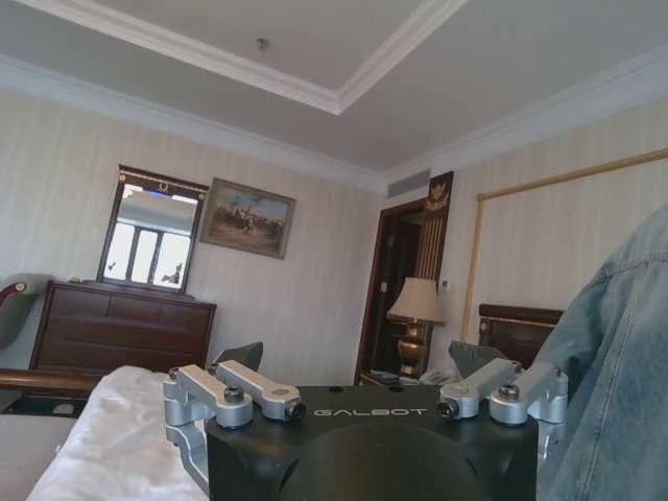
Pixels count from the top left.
What's farther from the viewpoint: point x=468, y=162 or point x=85, y=33?
A) point x=85, y=33 B) point x=468, y=162
B)
Which is nearest the camera out of point x=397, y=339 and point x=564, y=49?
A) point x=397, y=339 B) point x=564, y=49
B)
Report the depth difference of point x=91, y=366 with respect to point x=570, y=151.
A) 0.38 meters B) 0.57 meters
B)
Tell me if point x=97, y=394 is beyond 0.64 meters from the camera.
A) No B) Yes
B)
Let me check the distance from point x=564, y=49 to point x=85, y=33.
A) 2.03 meters B) 2.87 meters C) 5.72 meters D) 4.05 meters
B)
distance point x=91, y=366 and point x=570, y=151
A) 1.58 meters B) 2.34 meters C) 5.13 meters D) 3.47 meters
D)
